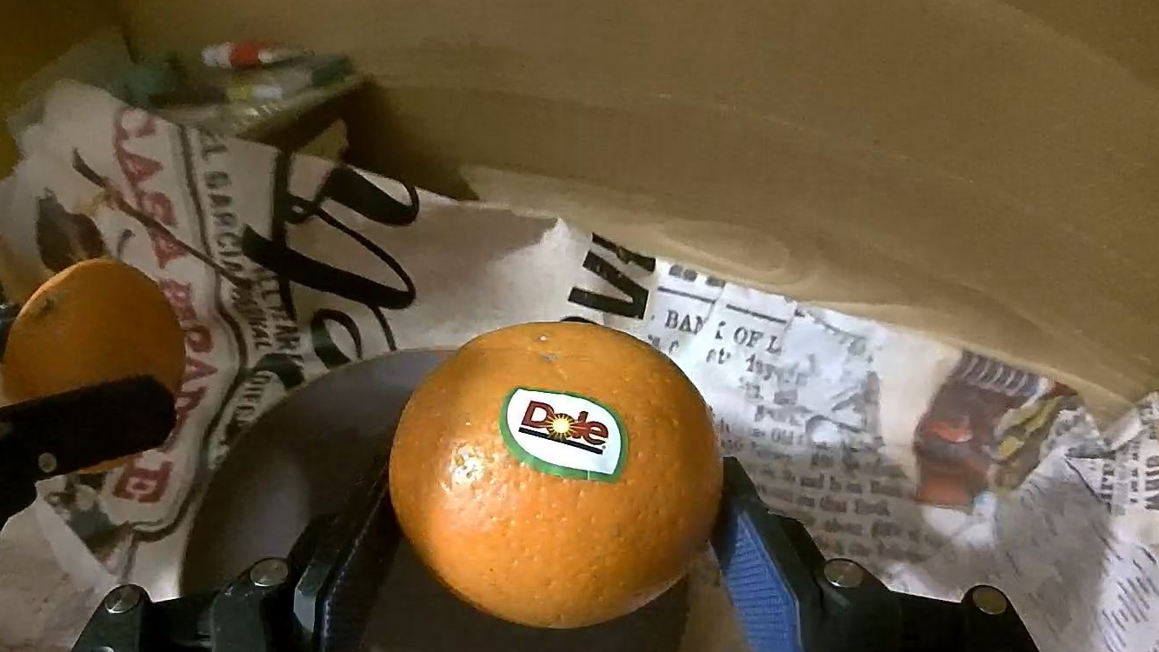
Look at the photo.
If the camera pans steadily, which direction, left or right, keeps the plate near column 289, row 455 in view the longest?
Left
Would a gripper entering from the left border of the photo reach the plate near column 289, row 455 sooner than one entering from the right border?
Yes
